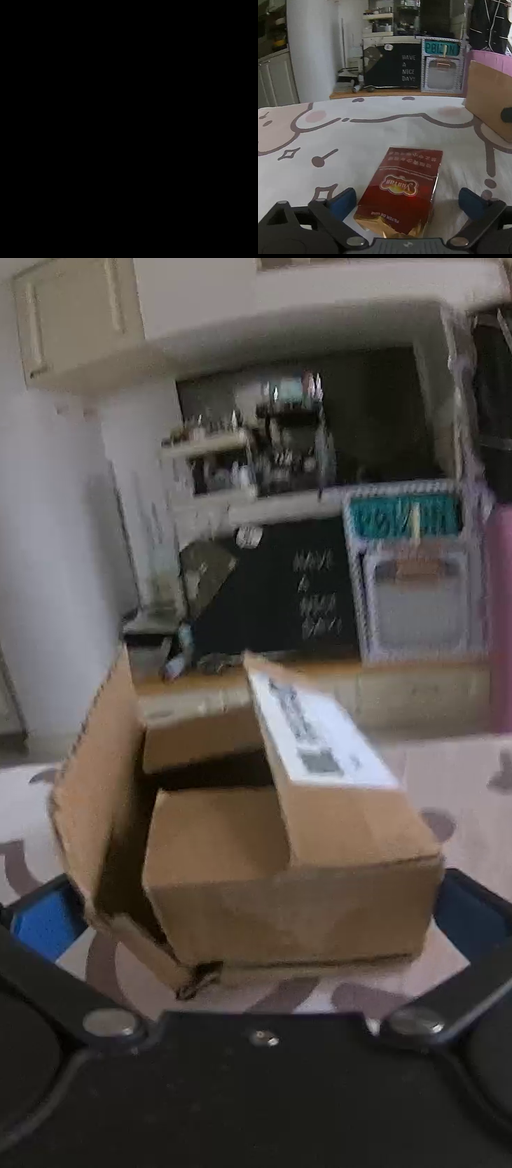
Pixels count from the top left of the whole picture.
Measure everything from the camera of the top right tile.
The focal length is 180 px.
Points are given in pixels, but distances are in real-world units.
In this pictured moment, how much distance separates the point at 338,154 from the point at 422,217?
5.33 inches

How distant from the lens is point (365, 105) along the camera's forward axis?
0.321m

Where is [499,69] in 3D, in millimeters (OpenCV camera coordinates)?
(1052, -593, 1339)

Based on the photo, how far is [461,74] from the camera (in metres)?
1.603

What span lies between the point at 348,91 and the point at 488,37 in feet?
5.151

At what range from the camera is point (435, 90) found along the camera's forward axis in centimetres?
174.7

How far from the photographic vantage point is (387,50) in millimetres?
1670

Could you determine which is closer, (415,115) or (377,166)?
(377,166)

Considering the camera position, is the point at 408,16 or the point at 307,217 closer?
the point at 307,217

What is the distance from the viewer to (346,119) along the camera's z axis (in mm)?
282

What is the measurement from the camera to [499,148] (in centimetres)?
18.9

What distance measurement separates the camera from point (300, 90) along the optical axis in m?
1.878

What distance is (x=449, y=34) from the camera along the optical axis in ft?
5.355

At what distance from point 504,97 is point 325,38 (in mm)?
1931

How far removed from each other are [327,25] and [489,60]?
169.8 centimetres

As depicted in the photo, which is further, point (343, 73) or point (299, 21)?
point (343, 73)

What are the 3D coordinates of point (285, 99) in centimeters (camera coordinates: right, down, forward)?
(-128.4, -38.6, 196.5)

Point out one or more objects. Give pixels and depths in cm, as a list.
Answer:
- cartoon-printed rug [290,142]: 23.8 cm
